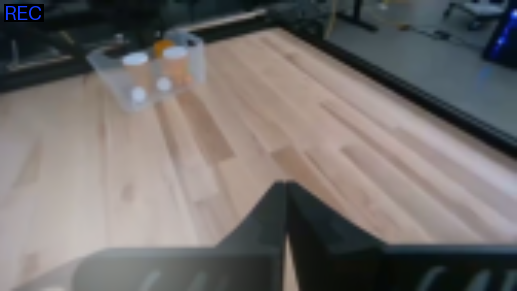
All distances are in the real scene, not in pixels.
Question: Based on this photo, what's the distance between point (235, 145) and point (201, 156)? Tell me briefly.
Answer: That's roughly 5.4 cm.

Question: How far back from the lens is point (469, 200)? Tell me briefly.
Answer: Point (469, 200) sits about 30.3 cm away.

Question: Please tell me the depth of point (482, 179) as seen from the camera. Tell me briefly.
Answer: It's roughly 32.4 cm from the lens.

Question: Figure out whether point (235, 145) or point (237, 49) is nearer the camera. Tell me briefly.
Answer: The closer one is point (235, 145).

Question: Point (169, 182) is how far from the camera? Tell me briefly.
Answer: 35.2 cm, roughly.

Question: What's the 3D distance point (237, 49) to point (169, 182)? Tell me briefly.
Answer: Best guess: 44.2 cm.

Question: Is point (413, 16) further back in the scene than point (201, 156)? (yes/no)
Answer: yes

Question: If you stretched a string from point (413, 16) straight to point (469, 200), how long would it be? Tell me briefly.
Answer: Just about 383.1 cm.

